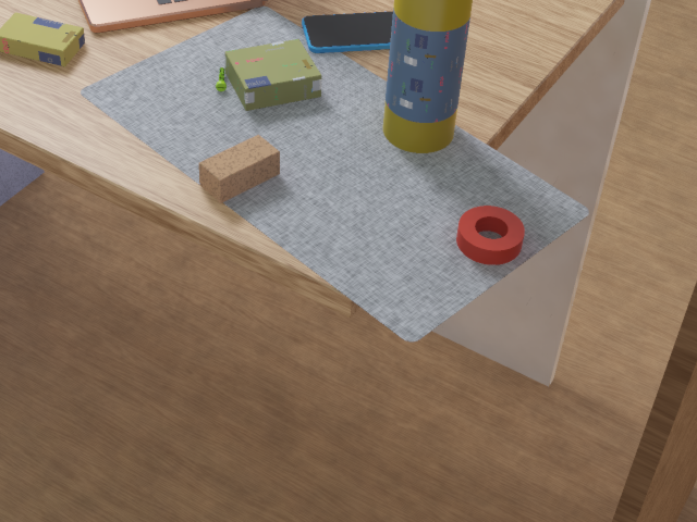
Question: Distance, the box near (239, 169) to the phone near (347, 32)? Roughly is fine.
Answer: It comes to 30 cm.

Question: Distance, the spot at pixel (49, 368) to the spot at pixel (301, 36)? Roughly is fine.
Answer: It comes to 98 cm.

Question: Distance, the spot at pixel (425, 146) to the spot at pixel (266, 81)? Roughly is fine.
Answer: It comes to 18 cm.

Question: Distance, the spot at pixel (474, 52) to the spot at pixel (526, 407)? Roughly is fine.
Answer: It comes to 90 cm.

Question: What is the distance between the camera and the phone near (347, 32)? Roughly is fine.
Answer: Its depth is about 141 cm.

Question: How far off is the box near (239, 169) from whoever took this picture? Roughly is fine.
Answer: Looks like 120 cm.

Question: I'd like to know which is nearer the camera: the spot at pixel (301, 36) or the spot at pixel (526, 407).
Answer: The spot at pixel (301, 36), by the look of it.

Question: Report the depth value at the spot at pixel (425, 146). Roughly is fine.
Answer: About 127 cm.

